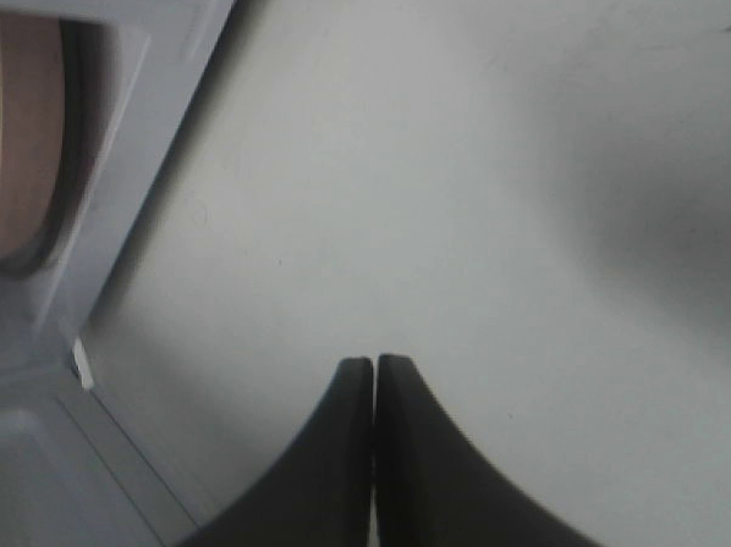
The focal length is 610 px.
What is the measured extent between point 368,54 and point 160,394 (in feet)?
0.789

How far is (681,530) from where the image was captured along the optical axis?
165 mm

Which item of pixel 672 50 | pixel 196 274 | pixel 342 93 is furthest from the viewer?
pixel 196 274

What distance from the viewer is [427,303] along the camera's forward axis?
21.6 centimetres

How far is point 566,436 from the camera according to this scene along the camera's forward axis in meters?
0.185

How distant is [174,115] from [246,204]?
0.204 feet

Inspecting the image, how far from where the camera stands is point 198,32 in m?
0.206

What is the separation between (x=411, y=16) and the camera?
0.205 m

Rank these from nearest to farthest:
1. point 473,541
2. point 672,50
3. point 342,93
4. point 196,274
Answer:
point 473,541
point 672,50
point 342,93
point 196,274

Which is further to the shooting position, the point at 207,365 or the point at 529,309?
the point at 207,365

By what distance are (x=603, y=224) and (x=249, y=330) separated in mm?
182

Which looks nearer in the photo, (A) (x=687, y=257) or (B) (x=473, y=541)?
(B) (x=473, y=541)

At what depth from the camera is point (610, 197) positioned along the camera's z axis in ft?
0.540

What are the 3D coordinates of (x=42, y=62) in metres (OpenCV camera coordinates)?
(-0.131, -0.085, 0.246)

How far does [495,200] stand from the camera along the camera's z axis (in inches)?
7.50

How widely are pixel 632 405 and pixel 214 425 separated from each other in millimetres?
224

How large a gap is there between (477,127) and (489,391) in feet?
0.281

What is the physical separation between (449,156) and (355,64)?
0.057 m

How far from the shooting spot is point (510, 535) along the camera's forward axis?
65mm

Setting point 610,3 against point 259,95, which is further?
point 259,95

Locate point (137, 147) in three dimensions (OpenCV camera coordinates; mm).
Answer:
(-90, -50, 240)

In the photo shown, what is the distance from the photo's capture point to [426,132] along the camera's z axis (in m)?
0.207

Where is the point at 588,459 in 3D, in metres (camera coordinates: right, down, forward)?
(0.065, 0.054, 0.180)
